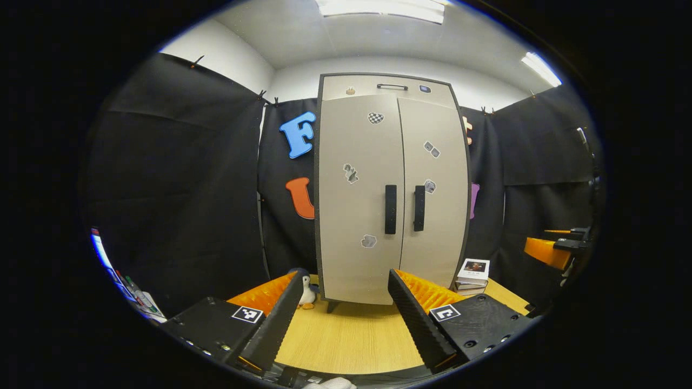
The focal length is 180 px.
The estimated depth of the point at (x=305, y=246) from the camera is 43.4 in.
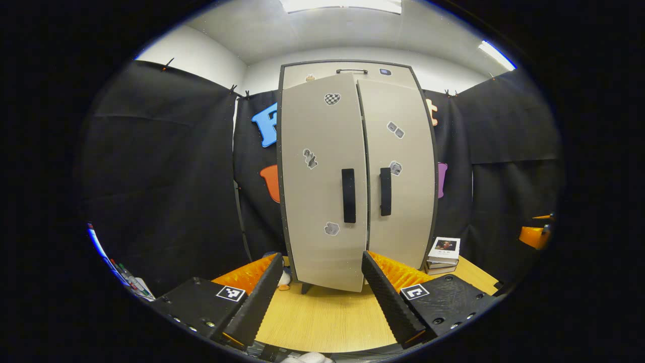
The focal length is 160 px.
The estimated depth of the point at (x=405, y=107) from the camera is 16.3 in.
